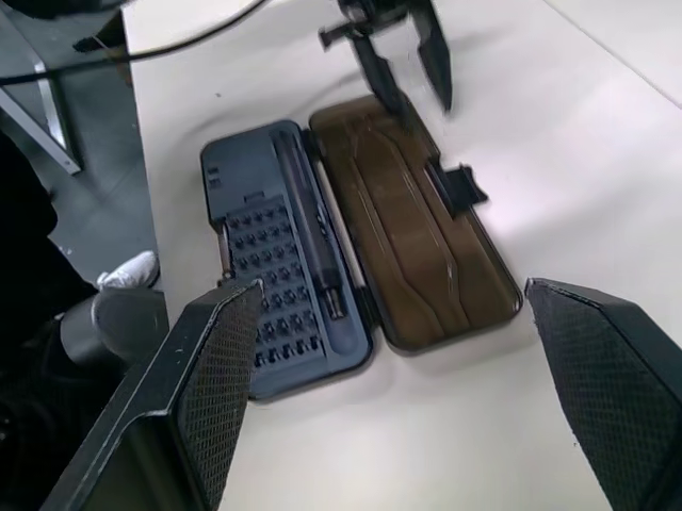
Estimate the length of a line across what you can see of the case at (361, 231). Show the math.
Real size: about 17.8 cm
Endpoints: (223, 275), (482, 193)
Size in pixels = sqrt((482 - 223)^2 + (275 - 193)^2) = 272 px
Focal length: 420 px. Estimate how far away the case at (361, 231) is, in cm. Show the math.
Distance = focal length * real size / size in pixels = 420 * 17.8 / 272 = 27.5 cm
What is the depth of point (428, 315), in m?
0.245
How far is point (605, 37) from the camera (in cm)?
34.8
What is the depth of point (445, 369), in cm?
23.2
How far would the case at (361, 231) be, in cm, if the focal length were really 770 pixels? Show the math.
Distance = focal length * real size / size in pixels = 770 * 17.8 / 272 = 50.4 cm
